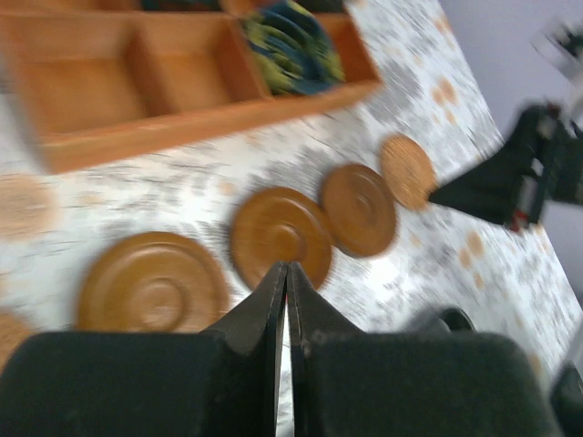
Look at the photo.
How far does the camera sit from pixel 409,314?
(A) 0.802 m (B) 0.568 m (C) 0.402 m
C

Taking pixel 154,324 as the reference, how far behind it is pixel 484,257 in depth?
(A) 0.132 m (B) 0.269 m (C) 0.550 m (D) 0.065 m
B

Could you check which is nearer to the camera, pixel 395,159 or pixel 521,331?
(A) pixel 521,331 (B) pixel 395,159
B

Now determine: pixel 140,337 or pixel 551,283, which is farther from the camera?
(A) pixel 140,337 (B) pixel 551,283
B

